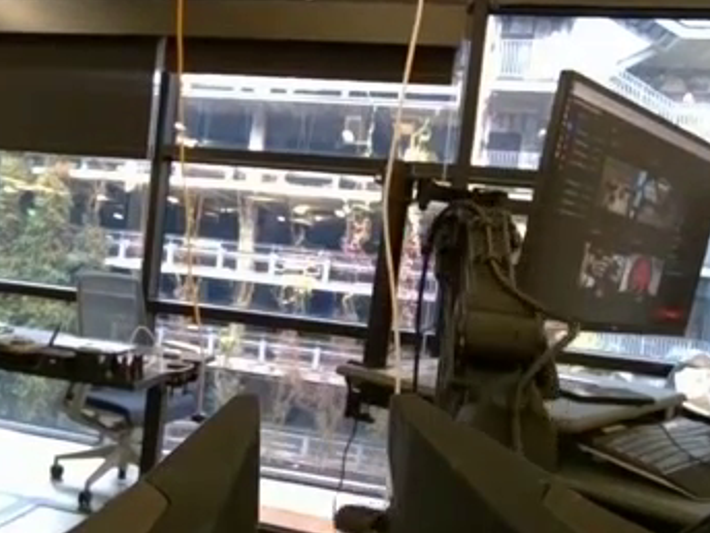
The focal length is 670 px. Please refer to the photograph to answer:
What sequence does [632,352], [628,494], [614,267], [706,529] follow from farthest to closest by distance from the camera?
[632,352], [614,267], [628,494], [706,529]

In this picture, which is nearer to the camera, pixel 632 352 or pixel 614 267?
pixel 614 267

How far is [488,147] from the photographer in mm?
3315

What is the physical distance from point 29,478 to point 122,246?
1219mm

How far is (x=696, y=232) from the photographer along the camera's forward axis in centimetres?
128.0

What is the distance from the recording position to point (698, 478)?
3.204ft

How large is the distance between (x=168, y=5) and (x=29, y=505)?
8.036ft

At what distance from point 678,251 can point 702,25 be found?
2456 mm

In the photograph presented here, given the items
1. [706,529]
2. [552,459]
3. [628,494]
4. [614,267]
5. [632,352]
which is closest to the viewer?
[552,459]

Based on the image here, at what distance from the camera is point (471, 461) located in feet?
0.268

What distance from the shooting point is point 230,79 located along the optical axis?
3344 millimetres

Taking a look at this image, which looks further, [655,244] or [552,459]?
[655,244]

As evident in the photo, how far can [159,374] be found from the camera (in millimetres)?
2091

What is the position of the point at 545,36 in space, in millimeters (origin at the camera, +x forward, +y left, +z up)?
(3298, -864, 1059)

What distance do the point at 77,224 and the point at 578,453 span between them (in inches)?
116.65

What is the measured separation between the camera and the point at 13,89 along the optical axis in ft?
10.970

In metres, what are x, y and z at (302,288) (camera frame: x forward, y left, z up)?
(3.336, 0.272, -0.110)

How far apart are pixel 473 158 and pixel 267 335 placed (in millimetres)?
1315

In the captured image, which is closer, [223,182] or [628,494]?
[628,494]

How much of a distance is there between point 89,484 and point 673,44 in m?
3.252

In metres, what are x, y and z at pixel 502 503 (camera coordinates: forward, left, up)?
(0.071, -0.015, -0.025)

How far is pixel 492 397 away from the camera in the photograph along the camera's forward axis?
481 mm

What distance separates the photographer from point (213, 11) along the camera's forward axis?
329.5cm
